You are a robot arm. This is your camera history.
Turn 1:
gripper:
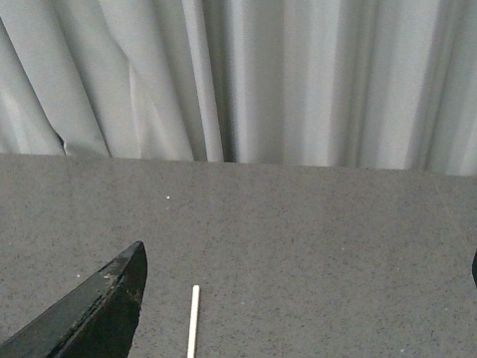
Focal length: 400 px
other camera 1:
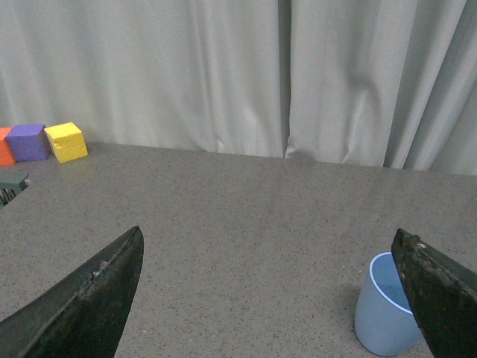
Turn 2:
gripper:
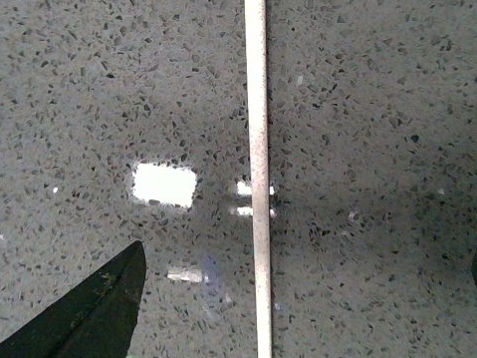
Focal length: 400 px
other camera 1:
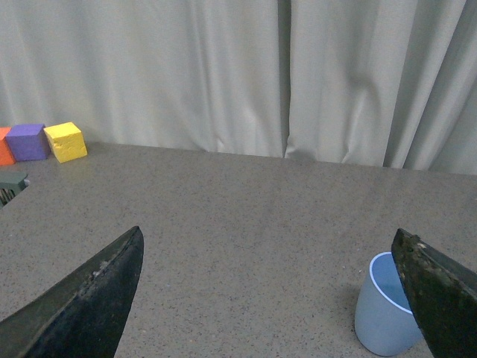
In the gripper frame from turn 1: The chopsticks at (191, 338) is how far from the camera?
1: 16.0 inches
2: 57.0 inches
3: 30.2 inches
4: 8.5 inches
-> 1
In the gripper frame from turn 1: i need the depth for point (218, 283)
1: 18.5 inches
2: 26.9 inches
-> 1
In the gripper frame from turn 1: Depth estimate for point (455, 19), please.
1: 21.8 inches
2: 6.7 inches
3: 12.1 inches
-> 1
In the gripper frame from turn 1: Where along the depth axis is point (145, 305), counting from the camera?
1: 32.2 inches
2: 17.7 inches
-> 2
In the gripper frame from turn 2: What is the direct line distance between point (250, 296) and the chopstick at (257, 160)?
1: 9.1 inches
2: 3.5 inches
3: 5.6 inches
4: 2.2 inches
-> 4
